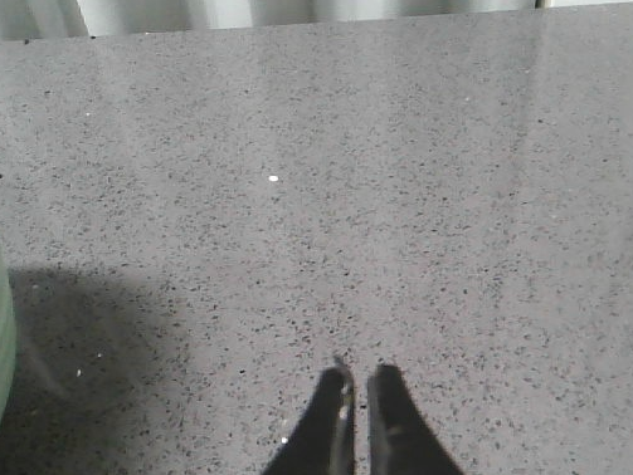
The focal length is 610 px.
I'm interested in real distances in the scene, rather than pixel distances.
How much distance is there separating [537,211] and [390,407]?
0.941 feet

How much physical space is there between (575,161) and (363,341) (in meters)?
0.196

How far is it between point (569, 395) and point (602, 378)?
0.059 feet

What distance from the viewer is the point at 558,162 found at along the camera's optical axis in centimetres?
38.6

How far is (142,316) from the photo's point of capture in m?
0.321

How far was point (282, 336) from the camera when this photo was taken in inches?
11.87

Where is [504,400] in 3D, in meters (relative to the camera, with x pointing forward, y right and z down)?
(0.262, 0.081, 0.070)

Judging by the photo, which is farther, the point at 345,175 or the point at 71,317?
the point at 345,175

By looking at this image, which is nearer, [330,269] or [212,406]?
[212,406]

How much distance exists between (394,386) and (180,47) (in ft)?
1.721

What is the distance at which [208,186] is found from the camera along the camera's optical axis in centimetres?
40.2

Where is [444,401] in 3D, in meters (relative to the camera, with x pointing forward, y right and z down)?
(0.264, 0.056, 0.071)

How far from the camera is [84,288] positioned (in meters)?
0.341

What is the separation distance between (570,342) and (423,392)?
2.94 inches

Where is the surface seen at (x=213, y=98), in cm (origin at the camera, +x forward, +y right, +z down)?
(49.1, -8.1, -10.9)

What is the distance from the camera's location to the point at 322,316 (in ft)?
1.013

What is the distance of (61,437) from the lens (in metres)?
0.271

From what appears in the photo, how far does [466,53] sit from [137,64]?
0.924 feet

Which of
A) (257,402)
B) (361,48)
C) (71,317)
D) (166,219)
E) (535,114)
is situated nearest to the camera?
(257,402)

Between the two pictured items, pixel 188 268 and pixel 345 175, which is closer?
pixel 188 268

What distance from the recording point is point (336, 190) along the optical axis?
38.6cm

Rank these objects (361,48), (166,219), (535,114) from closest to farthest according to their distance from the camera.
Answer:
(166,219)
(535,114)
(361,48)

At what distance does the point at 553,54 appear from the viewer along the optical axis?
0.497 meters
